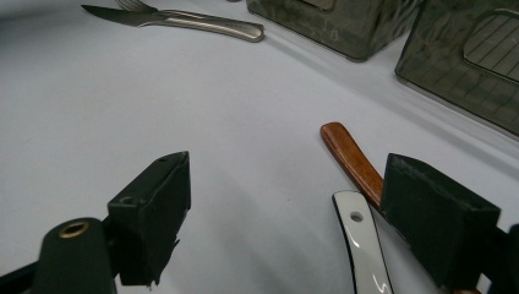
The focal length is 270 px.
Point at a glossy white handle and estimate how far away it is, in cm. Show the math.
Pixel: (362, 241)
Edges: (347, 247), (379, 239)
Apparent span = √((379 - 347)² + (247 - 239)²) = 33 px
Real span ≈ 1.5 cm
Distance = focal length · real span / apparent span = 270 · 1.5 / 33 = 12.3 cm
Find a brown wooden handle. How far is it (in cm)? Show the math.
Pixel: (349, 157)
Edges: (344, 171), (364, 155)
Apparent span = √((364 - 344)² + (171 - 155)²) = 26 px
Real span ≈ 1.5 cm
Distance = focal length · real span / apparent span = 270 · 1.5 / 26 = 15.6 cm
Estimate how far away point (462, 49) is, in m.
0.158
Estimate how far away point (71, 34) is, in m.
0.283
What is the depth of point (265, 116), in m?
0.186
